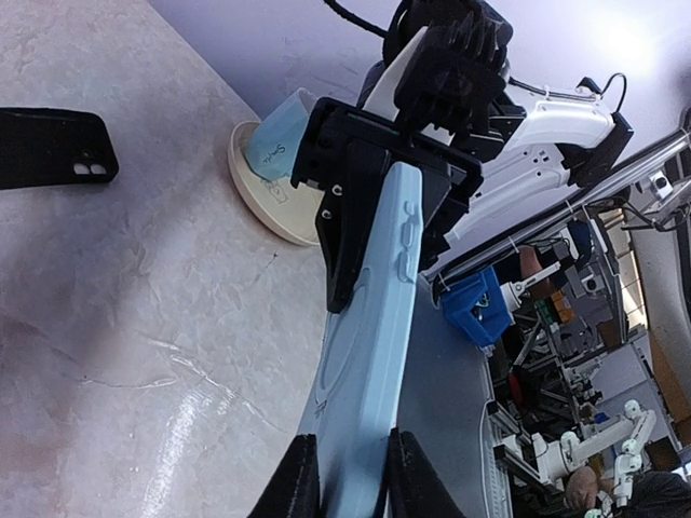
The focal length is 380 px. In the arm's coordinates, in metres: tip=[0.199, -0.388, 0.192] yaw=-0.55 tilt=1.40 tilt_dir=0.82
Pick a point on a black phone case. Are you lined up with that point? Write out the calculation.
Black phone case: at (51, 146)
Where the gripper would land if lowered vertically: (118, 493)
Error right in the image ≈ -0.167 m
Error up in the image ≈ 0.202 m
Image right, in the arm's axes = (cos(yaw), sin(yaw)) = (cos(-0.55), sin(-0.55)) = (0.853, -0.523)
Image up, in the arm's axes = (-sin(yaw), cos(yaw)) = (0.523, 0.853)
Move = error right * image right + error up * image up = -0.167 * (0.853, -0.523) + 0.202 * (0.523, 0.853) = (-0.037, 0.260) m
Target = tip + move = (0.199, -0.388) + (-0.037, 0.260) = (0.162, -0.128) m
Distance to move = sqrt((-0.037)^2 + 0.260^2) = 0.263 m
Lined up (within 0.02 m)? 0.263 >= 0.02, so no
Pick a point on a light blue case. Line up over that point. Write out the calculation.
Light blue case: at (351, 409)
Where the gripper would land if lowered vertically: (118, 493)
Error right in the image ≈ -0.006 m (as if seen from straight overhead; perspective puts the point's pixel right of the landing spot)
Error up in the image ≈ 0.008 m
Image right, in the arm's axes = (cos(yaw), sin(yaw)) = (cos(-0.55), sin(-0.55)) = (0.853, -0.523)
Image up, in the arm's axes = (-sin(yaw), cos(yaw)) = (0.523, 0.853)
Move = error right * image right + error up * image up = -0.006 * (0.853, -0.523) + 0.008 * (0.523, 0.853) = (-0.001, 0.010) m
Target = tip + move = (0.199, -0.388) + (-0.001, 0.010) = (0.198, -0.378) m
Distance to move = sqrt((-0.001)^2 + 0.010^2) = 0.010 m
Already lined up (within 0.02 m)? 0.010 < 0.02, so yes
